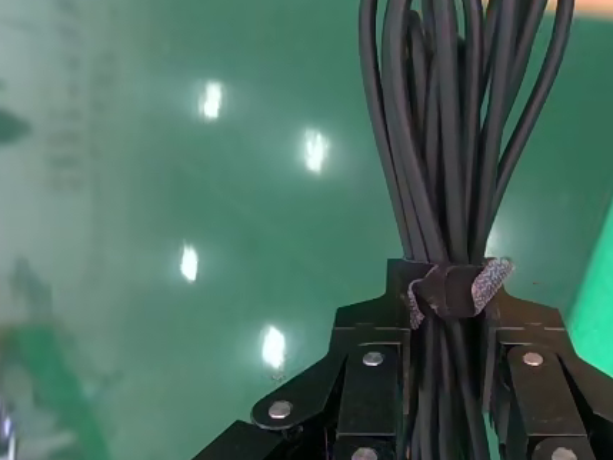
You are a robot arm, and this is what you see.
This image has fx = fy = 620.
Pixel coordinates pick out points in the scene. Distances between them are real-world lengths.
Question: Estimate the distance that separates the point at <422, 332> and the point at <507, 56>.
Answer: approximately 0.067 metres

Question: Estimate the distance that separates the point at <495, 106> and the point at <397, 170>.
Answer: approximately 0.028 metres

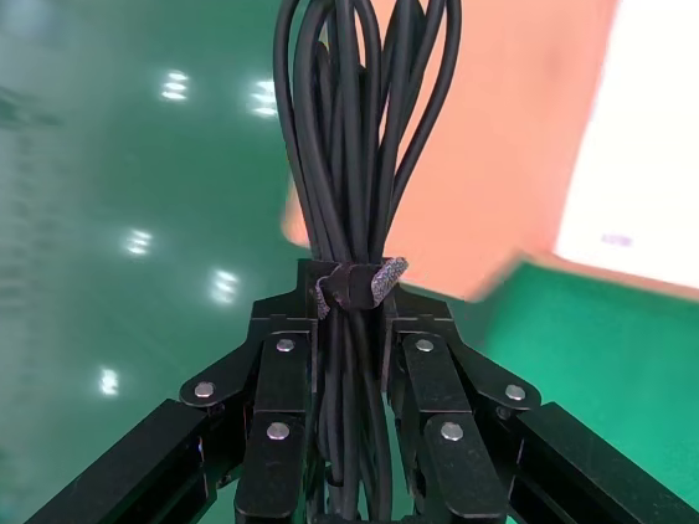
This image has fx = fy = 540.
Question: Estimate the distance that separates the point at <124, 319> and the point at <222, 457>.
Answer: approximately 0.780 metres

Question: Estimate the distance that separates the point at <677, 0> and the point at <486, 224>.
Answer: approximately 0.192 metres

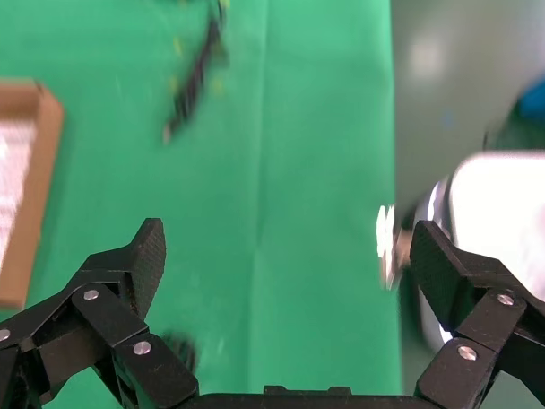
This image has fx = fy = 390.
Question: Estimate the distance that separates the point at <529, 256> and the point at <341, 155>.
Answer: approximately 0.205 metres

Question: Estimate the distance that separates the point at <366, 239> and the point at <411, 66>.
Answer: approximately 0.210 metres

